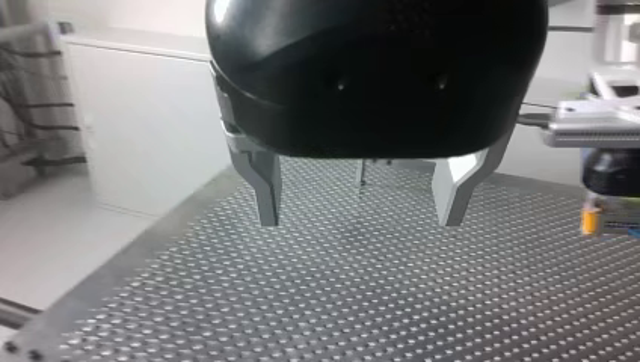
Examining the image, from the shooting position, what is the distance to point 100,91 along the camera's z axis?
1772mm

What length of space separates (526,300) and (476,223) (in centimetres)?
18.4

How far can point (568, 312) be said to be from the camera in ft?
1.841

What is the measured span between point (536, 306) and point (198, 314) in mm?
406

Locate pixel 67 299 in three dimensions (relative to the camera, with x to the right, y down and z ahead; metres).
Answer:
(-0.296, 0.120, 0.528)

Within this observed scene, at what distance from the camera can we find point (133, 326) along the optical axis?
1.635ft

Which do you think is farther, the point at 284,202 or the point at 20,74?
the point at 20,74

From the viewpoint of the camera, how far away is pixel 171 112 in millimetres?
1713

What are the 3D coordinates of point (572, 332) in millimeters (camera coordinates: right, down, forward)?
(285, 158, 530)

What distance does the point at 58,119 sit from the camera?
215.2 cm

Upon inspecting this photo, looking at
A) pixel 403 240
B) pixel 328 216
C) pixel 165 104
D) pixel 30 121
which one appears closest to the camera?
pixel 403 240

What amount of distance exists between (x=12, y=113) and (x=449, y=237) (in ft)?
7.407

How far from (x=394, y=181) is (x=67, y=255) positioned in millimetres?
1505

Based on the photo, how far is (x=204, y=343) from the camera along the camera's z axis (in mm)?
485

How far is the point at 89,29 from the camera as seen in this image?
1854 millimetres

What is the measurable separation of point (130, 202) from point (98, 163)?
209 millimetres

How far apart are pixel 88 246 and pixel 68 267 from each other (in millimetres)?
135

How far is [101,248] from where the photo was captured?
6.090ft

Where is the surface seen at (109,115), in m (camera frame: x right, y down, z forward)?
(-0.851, -0.315, 1.817)

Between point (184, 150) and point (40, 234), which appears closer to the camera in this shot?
point (184, 150)

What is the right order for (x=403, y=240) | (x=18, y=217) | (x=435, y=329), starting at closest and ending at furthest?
(x=435, y=329), (x=403, y=240), (x=18, y=217)

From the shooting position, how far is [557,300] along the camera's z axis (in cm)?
57.8

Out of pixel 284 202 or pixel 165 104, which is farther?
pixel 165 104
